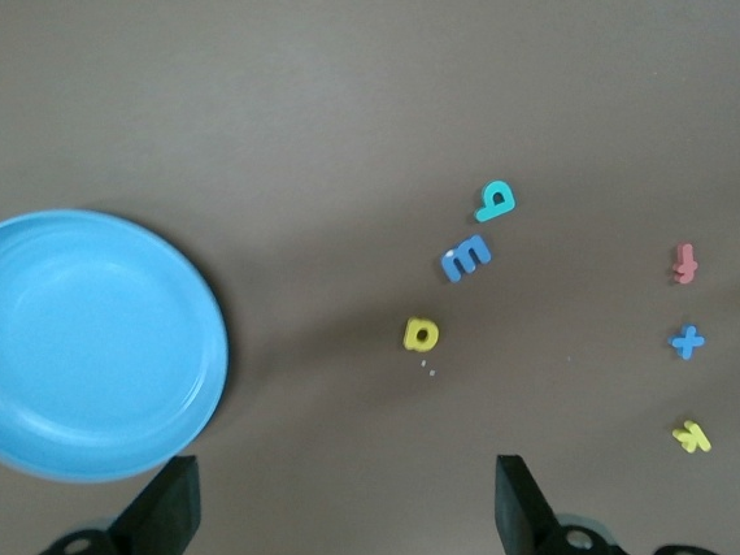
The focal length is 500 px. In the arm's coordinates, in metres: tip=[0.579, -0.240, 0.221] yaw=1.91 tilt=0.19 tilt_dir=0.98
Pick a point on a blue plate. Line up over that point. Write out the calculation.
Blue plate: pixel (95, 334)
Spot straight below the gripper: (332, 287)
Offset right in the picture: about -0.174 m
Offset up in the picture: about -0.024 m
Picture right, in the arm's axes = (cos(yaw), sin(yaw)) = (cos(1.91), sin(1.91)) = (-0.333, 0.943)
Picture up, in the arm's axes = (-sin(yaw), cos(yaw)) = (-0.943, -0.333)
Move = offset right * picture right + offset up * picture up = -0.174 * (-0.333, 0.943) + (-0.024) * (-0.943, -0.333) = (0.081, -0.156) m
Target = tip + move = (0.579, -0.240) + (0.081, -0.156) = (0.660, -0.396) m
Length of the move = sqrt(0.081^2 + (-0.156)^2) = 0.176 m
Already lined up (within 0.02 m)? 0.176 >= 0.02, so no
